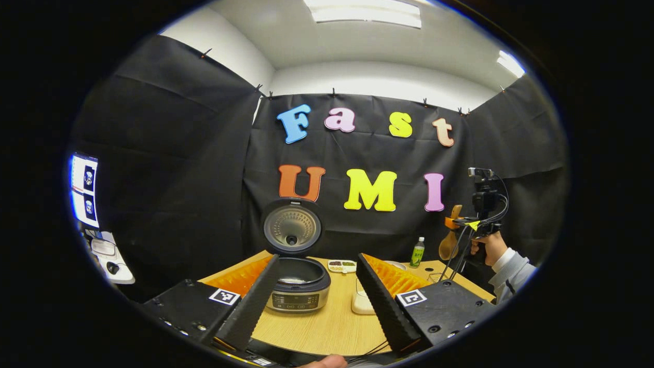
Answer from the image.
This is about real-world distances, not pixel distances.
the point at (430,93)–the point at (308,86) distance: 1.54 metres.
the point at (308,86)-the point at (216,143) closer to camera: The point at (216,143).
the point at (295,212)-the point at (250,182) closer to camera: The point at (295,212).
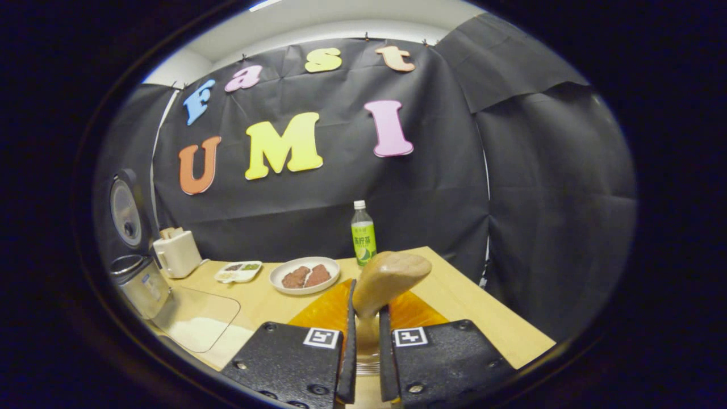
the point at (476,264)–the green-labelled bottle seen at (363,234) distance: 0.72 metres.
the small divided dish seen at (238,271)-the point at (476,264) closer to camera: The small divided dish seen at (238,271).
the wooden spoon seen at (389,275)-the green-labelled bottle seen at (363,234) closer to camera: The wooden spoon.
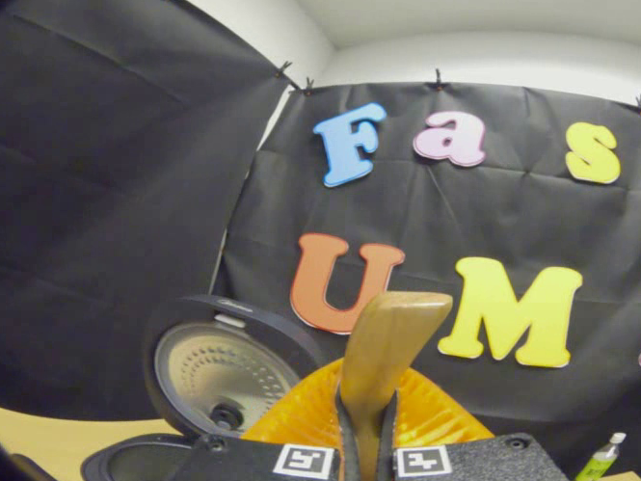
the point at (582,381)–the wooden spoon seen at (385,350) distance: 0.82 metres.
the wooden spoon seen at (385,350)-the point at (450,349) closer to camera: The wooden spoon seen at (385,350).
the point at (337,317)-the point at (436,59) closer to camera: The point at (337,317).
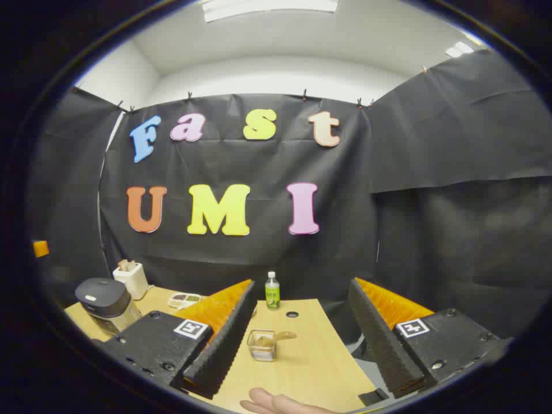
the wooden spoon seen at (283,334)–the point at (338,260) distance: 0.75 metres.
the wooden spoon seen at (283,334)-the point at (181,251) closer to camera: The wooden spoon seen at (283,334).
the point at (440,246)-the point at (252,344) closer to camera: The point at (252,344).
